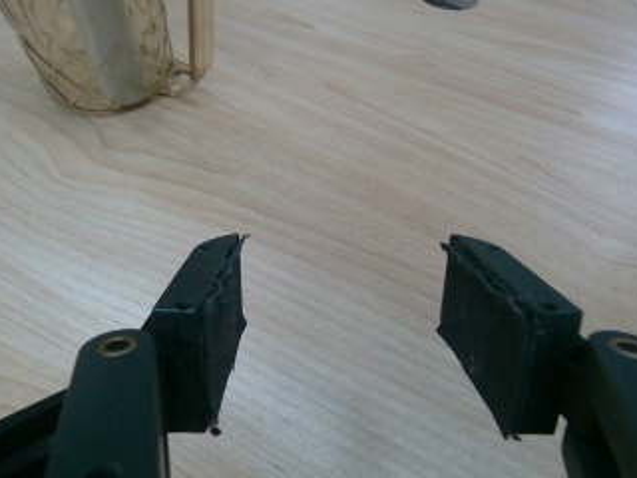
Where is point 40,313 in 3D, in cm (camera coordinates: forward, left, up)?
(16.2, 10.6, -2.9)

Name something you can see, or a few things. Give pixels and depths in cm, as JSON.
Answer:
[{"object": "mug", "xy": [108, 60], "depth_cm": 20.6}]

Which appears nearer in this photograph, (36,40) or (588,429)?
(588,429)

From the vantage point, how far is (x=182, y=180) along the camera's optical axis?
0.675ft

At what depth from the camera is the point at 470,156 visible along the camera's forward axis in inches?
9.11

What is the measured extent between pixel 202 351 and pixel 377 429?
0.097 metres

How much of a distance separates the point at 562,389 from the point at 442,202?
145 millimetres

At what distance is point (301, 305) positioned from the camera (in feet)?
0.566

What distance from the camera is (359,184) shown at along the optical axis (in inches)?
8.39

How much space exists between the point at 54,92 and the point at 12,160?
0.043 m

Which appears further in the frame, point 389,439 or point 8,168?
point 8,168

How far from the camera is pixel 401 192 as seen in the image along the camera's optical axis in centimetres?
21.2

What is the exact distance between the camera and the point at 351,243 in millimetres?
192

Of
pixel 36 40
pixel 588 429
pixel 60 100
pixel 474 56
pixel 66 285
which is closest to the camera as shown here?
pixel 588 429

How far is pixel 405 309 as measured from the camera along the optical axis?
17.6 centimetres

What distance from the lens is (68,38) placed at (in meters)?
0.197

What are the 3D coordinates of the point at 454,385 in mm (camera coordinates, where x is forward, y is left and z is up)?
(159, -50, -53)

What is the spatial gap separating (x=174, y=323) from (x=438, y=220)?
158mm
